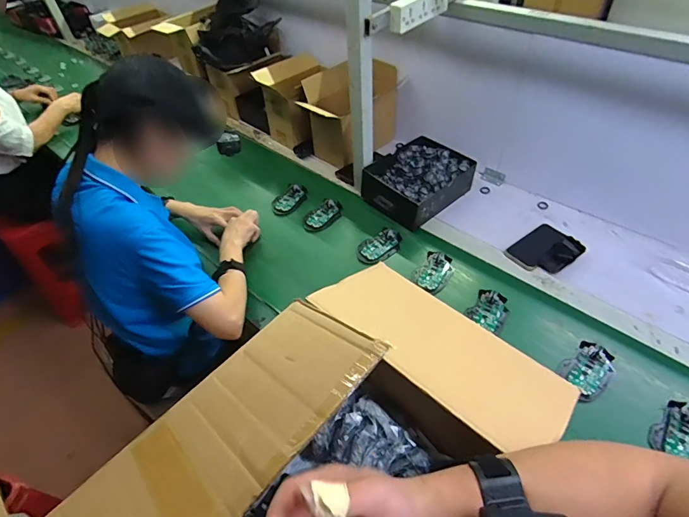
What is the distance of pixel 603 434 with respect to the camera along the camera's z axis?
66.1 cm

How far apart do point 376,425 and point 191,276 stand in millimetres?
413

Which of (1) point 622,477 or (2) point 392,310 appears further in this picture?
(2) point 392,310

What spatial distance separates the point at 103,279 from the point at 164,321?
154 millimetres

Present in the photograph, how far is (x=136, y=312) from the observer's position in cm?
80.4

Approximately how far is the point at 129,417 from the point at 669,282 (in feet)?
5.18

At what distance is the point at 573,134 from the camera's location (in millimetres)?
991

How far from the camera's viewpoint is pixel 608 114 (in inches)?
35.10

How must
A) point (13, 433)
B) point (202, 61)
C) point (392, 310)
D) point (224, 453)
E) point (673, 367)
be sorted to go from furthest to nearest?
point (13, 433)
point (202, 61)
point (673, 367)
point (392, 310)
point (224, 453)

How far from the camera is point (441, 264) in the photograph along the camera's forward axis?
35.68 inches

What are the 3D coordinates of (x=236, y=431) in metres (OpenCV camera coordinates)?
(-0.114, 0.182, 0.426)

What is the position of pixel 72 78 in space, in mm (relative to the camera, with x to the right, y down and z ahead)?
(-1172, -773, 1731)

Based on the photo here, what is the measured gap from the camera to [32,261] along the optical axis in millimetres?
1471

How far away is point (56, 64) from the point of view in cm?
184.5

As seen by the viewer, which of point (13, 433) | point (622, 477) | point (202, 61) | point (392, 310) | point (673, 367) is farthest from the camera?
point (13, 433)

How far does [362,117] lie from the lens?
0.94 meters

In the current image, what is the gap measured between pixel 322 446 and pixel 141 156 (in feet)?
1.91

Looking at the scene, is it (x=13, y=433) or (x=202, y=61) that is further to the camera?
(x=13, y=433)

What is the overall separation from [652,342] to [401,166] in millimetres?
659

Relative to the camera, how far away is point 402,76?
1123mm

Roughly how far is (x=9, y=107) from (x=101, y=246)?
1045mm

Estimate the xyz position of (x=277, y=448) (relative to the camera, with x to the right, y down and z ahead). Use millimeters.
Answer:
(-65, 183, 392)

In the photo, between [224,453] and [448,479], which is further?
[224,453]
